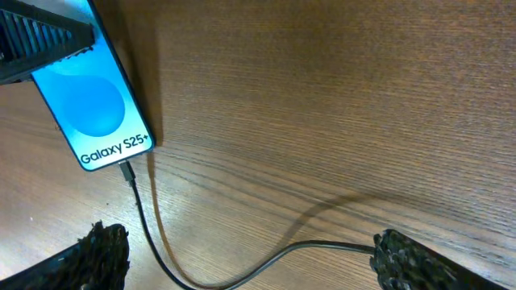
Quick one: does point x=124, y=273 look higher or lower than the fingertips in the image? Lower
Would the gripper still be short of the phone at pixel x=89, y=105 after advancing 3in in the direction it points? Yes
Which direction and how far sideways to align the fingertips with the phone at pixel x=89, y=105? 15.4cm left
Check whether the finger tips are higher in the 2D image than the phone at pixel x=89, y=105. No
